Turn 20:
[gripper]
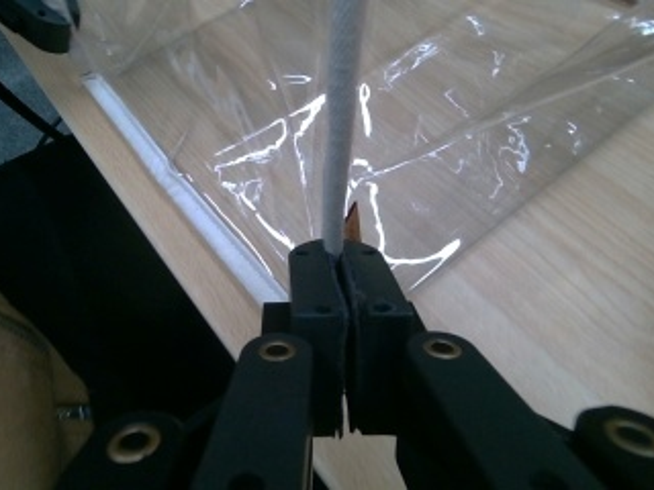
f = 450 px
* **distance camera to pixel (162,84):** 229 mm
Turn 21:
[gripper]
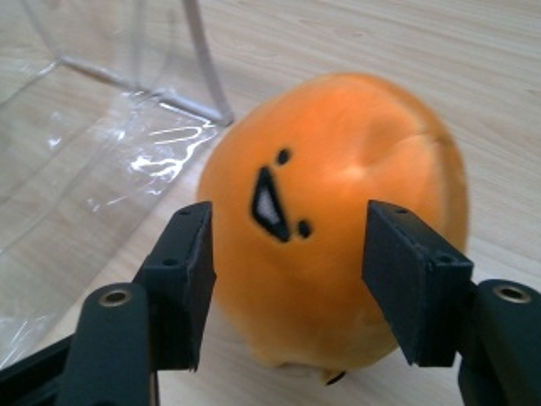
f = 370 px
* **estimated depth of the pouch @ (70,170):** 282 mm
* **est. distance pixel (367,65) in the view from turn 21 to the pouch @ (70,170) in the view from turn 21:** 270 mm
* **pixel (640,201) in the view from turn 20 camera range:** 181 mm
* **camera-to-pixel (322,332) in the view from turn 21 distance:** 122 mm
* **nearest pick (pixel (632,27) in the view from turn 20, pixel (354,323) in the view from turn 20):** pixel (354,323) in the view from turn 20
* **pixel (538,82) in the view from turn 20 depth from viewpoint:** 215 mm
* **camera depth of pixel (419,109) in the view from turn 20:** 210 mm
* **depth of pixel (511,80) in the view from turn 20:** 216 mm
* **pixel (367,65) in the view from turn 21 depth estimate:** 337 mm
